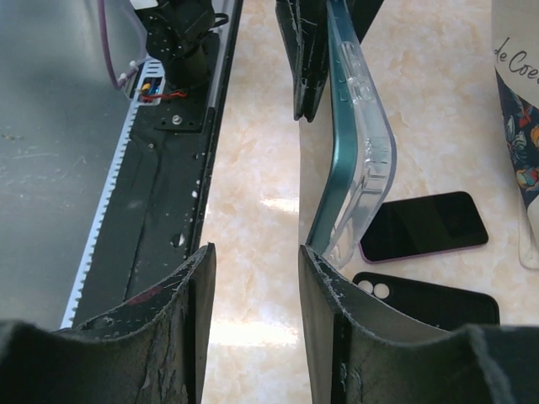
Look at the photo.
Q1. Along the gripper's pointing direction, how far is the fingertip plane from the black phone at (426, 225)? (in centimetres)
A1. approx. 17.4cm

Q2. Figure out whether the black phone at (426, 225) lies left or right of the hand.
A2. right

